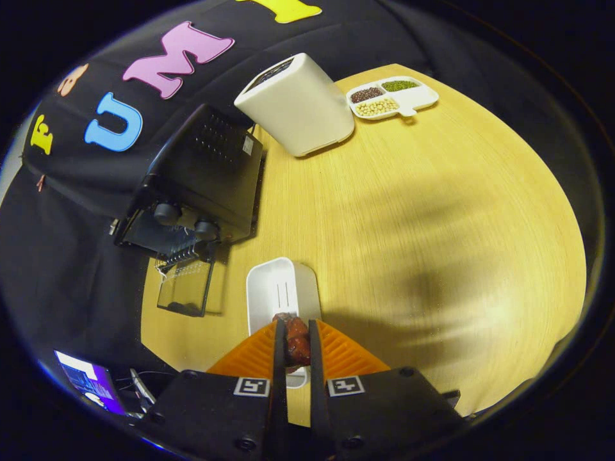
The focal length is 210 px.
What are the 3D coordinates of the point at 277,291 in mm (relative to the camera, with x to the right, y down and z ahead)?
(-36, 83, 240)

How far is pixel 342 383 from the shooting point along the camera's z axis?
6.1 cm

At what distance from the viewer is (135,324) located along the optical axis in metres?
0.74

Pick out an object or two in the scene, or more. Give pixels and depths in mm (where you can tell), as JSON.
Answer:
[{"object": "white divided dish", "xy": [419, 97]}, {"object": "black oven", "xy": [205, 173], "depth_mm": 261}, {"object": "small white tray", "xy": [283, 288], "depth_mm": 236}, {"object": "tall white box", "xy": [298, 105], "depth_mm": 231}]

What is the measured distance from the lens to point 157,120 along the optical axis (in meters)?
0.54

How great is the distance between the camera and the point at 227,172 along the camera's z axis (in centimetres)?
30.1

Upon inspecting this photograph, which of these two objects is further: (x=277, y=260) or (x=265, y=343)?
(x=277, y=260)

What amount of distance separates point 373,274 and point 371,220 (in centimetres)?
6.6

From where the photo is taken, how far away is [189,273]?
395 mm

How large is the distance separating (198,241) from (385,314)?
0.30 meters

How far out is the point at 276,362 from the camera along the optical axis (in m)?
0.08

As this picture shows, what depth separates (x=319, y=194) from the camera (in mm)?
277

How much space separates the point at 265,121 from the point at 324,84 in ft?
0.36

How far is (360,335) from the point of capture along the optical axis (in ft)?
0.60

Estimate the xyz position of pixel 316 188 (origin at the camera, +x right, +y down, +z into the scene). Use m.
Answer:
(0.013, -0.066, 0.284)

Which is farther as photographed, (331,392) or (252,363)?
(252,363)

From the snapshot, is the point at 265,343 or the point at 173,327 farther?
the point at 173,327

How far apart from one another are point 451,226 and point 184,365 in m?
0.59
